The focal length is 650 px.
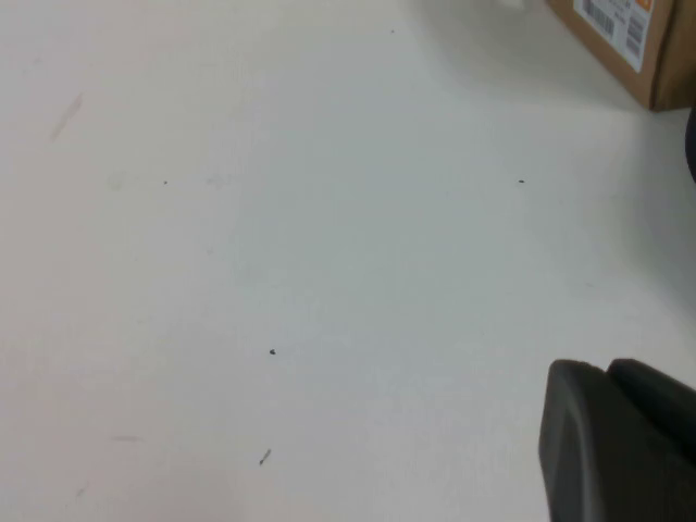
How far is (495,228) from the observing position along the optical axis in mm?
333

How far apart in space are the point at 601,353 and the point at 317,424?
4.74 inches

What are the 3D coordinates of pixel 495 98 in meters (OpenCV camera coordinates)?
(0.096, -0.109, 0.420)

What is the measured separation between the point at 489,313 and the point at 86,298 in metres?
0.196

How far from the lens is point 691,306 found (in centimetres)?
28.6

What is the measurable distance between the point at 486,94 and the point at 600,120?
0.237ft

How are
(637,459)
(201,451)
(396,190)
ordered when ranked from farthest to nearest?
(396,190) > (201,451) > (637,459)

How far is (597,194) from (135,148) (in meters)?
0.275

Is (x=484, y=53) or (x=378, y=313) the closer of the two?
(x=378, y=313)

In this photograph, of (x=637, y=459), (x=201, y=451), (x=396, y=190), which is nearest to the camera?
(x=637, y=459)

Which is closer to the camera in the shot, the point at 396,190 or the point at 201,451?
the point at 201,451

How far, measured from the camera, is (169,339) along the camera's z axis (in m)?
0.304

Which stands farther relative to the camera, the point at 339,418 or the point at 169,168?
the point at 169,168

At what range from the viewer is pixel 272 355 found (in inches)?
11.49

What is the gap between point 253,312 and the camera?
1.017 feet

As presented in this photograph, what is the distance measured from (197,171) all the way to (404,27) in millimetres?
215

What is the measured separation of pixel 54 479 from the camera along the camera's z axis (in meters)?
0.260

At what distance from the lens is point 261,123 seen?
0.422m

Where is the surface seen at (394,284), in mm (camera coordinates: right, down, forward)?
(24, 7, 314)

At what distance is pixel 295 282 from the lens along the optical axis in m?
0.321

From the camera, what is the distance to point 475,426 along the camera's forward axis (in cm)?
25.8

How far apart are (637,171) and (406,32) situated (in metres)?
0.221

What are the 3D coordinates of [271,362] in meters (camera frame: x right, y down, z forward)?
(-0.032, 0.041, 0.289)
